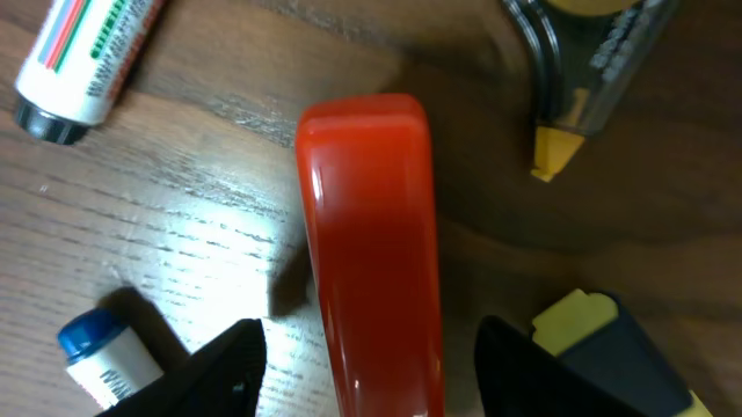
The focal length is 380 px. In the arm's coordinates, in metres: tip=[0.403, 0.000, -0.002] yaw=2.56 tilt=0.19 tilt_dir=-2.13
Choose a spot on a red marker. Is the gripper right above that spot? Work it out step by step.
Red marker: pixel (371, 255)
Spot straight below the gripper: (366, 344)
Error right in the image ≈ 0.001 m
Error up in the image ≈ 0.033 m
Image right, in the arm's axes = (cos(yaw), sin(yaw)) = (cos(2.56), sin(2.56)) = (-0.836, 0.549)
Image up, in the arm's axes = (-sin(yaw), cos(yaw)) = (-0.549, -0.836)
Move = error right · image right + error up · image up = 0.001 · (-0.836, 0.549) + 0.033 · (-0.549, -0.836) = (-0.019, -0.027) m
Goal = tip + move = (0.403, 0.000) + (-0.019, -0.027) = (0.384, -0.027) m
Distance to move = √((-0.019)² + (-0.027)²) = 0.033 m
Lined up (within 0.02 m)? 0.033 ≥ 0.02, so no
